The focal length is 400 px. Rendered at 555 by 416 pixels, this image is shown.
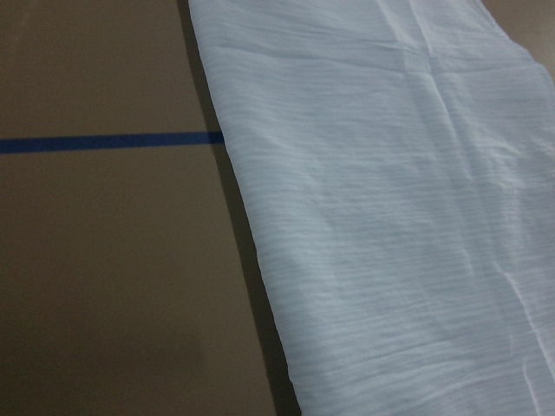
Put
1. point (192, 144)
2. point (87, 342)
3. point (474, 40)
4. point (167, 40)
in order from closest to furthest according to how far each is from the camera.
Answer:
1. point (87, 342)
2. point (192, 144)
3. point (167, 40)
4. point (474, 40)

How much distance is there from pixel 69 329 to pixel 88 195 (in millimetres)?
72

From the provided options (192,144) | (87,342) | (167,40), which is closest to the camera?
(87,342)

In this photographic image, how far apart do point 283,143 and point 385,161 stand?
0.240 feet

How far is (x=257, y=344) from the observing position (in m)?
0.221

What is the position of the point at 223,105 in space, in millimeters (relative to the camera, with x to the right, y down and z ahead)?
(-35, -67, 257)

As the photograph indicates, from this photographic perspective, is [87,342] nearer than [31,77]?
Yes

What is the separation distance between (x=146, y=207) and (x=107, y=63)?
99 millimetres

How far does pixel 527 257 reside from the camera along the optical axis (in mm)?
279

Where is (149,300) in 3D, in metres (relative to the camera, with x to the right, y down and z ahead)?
(-0.068, 0.048, 0.215)

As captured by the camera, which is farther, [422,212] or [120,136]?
[422,212]

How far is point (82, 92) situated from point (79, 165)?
49 mm

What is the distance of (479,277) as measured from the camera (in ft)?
0.866

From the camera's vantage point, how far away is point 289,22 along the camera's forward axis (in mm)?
293

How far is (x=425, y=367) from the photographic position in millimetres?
233

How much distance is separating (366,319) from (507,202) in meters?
0.147

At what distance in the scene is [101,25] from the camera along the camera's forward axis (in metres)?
0.263

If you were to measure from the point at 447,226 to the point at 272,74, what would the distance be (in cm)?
15.6

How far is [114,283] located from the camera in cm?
21.2

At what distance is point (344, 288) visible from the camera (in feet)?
0.765

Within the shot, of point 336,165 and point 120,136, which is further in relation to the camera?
point 336,165

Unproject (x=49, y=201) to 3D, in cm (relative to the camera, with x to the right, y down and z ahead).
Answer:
(-12.3, -0.5, 21.7)

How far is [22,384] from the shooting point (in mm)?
187
